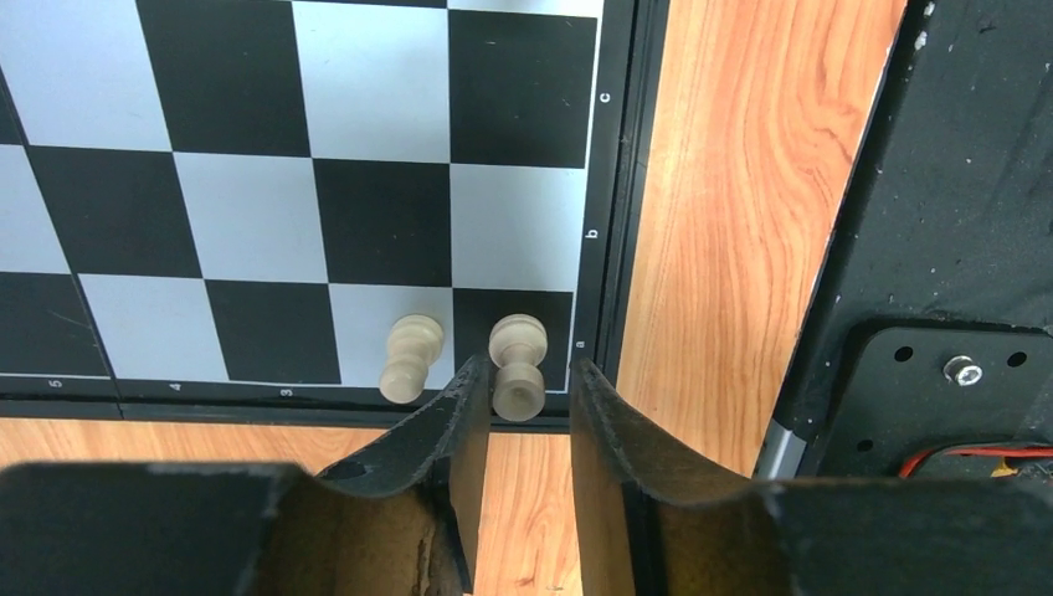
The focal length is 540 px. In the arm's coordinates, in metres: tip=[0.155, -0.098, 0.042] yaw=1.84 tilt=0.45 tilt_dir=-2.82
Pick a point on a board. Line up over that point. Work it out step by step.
Board: pixel (294, 168)
Spot straight below the gripper: (531, 365)
Error right in the picture ~ -0.062 m
Error up in the picture ~ 0.051 m
Picture right, in the arm's axes = (cos(yaw), sin(yaw)) = (cos(1.84), sin(1.84)) = (-0.266, 0.964)
Picture up, in the arm's axes = (-sin(yaw), cos(yaw)) = (-0.964, -0.266)
Move = error right * picture right + error up * picture up = -0.062 * (-0.266, 0.964) + 0.051 * (-0.964, -0.266) = (-0.033, -0.073) m
Target = tip + move = (0.155, -0.098) + (-0.033, -0.073) = (0.122, -0.171) m
Length of the move = sqrt((-0.033)**2 + (-0.073)**2) = 0.080 m
Lined up to begin with (within 0.02 m)? 0.080 >= 0.02, so no
